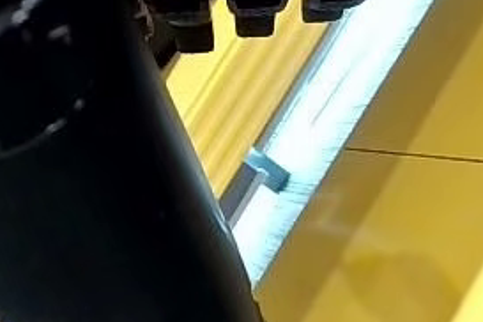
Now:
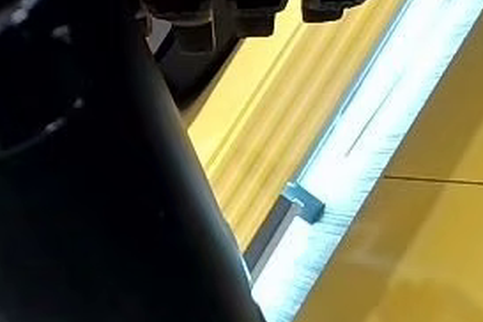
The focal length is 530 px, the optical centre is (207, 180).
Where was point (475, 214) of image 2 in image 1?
[426, 186]
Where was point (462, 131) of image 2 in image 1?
[419, 105]
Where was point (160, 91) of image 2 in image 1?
on the gripper
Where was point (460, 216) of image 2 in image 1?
[414, 187]
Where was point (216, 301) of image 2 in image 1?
on the gripper
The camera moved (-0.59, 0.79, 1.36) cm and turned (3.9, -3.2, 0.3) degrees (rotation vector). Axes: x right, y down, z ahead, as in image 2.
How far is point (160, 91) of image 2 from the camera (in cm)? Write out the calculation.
In image 1: it moves with the camera, so can't triangulate
Estimated depth ≈ 6.7 cm
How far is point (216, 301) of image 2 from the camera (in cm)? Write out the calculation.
In image 1: it moves with the camera, so can't triangulate
Estimated depth ≈ 7.5 cm
